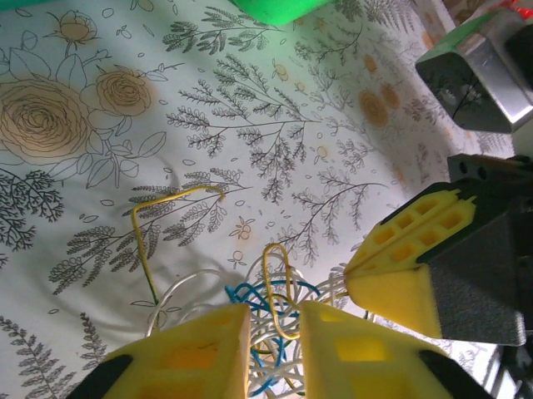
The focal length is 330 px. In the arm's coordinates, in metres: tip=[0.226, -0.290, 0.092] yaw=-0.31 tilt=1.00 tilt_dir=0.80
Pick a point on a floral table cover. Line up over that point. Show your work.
Floral table cover: pixel (136, 101)
Spot straight below the gripper: (183, 326)
Offset right in the picture ~ -0.039 m
Offset up in the picture ~ 0.111 m
Picture right, in the arm's axes = (cos(yaw), sin(yaw)) = (cos(-0.31), sin(-0.31)) = (0.952, -0.305)
Picture up, in the arm's axes = (-sin(yaw), cos(yaw)) = (0.305, 0.952)
Move = offset right * picture right + offset up * picture up = -0.039 * (0.952, -0.305) + 0.111 * (0.305, 0.952) = (-0.003, 0.118) m
New position = tip + move = (0.226, -0.290) + (-0.003, 0.118) = (0.223, -0.172) m
Length of the move = sqrt((-0.003)**2 + 0.118**2) = 0.118 m
Lined up to begin with (within 0.02 m)? 0.118 >= 0.02, so no
